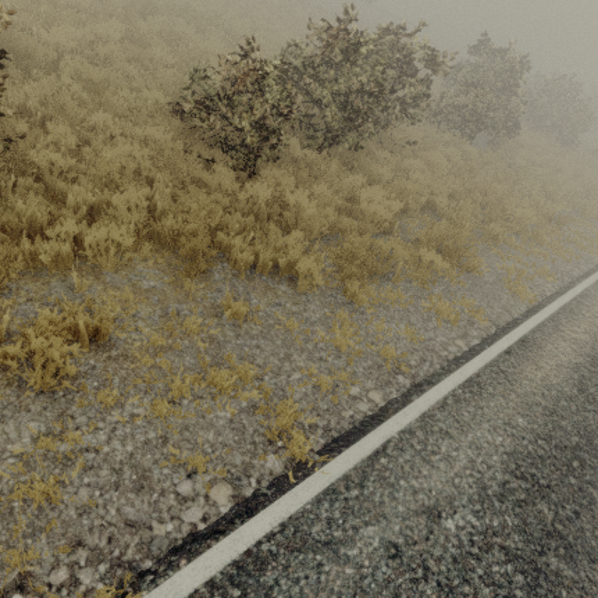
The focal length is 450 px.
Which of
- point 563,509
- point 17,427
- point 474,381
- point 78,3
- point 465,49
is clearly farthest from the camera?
point 465,49

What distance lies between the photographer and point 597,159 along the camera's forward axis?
29.1 meters

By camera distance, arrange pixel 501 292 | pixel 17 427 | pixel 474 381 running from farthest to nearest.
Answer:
pixel 501 292 > pixel 474 381 > pixel 17 427

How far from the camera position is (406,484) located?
436cm

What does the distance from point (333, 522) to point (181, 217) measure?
4.71 m

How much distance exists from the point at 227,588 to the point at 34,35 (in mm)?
11100

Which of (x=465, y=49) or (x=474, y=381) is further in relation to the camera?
(x=465, y=49)

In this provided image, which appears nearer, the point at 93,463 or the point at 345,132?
the point at 93,463

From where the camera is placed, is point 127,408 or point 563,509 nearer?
point 127,408

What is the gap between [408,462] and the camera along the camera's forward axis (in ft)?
15.1

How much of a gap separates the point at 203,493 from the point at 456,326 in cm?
521

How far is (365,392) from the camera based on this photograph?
17.6 ft

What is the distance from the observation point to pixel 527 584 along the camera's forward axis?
3972mm

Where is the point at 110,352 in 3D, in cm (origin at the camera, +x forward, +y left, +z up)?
(441, 190, -55)

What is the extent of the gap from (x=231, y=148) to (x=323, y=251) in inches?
119

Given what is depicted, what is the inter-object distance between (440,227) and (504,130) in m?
14.6

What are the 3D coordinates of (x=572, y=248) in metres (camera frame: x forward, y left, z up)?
(13.45, -8.08, 1.47)

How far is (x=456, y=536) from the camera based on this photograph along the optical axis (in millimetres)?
4100

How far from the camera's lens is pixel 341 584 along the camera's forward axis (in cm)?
338

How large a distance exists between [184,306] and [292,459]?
2230mm

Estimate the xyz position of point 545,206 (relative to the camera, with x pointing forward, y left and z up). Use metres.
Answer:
(14.80, -8.00, 2.97)

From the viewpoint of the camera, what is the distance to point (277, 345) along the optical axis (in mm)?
5428

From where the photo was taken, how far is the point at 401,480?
4380mm
